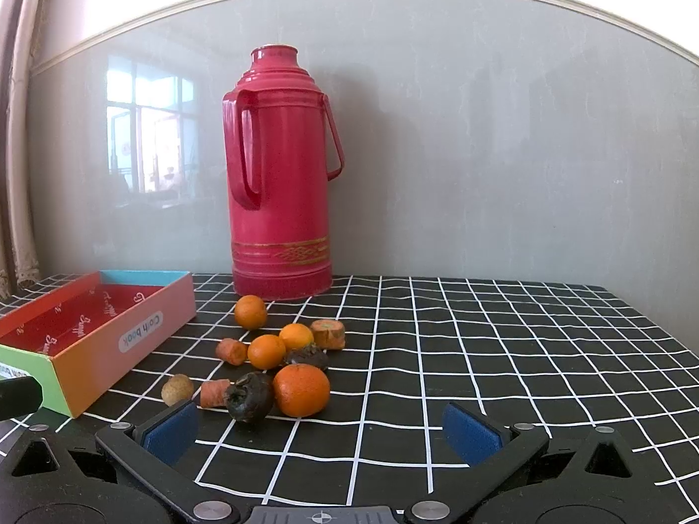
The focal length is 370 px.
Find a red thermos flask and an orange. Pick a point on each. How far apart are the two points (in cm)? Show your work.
Red thermos flask: at (276, 110), depth ≈ 41.4 cm
Orange: at (301, 386), depth ≈ 25.5 cm
Offset in the image plane ≈ 30.6 cm
Depth offset = 41.4 - 25.5 = 15.9 cm
Total distance = √(offset in the image plane² + depth offset²) = √(30.6² + 15.9²) = 34.5 cm
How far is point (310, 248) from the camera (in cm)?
49.7
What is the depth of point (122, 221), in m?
0.67
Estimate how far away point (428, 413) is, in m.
0.26
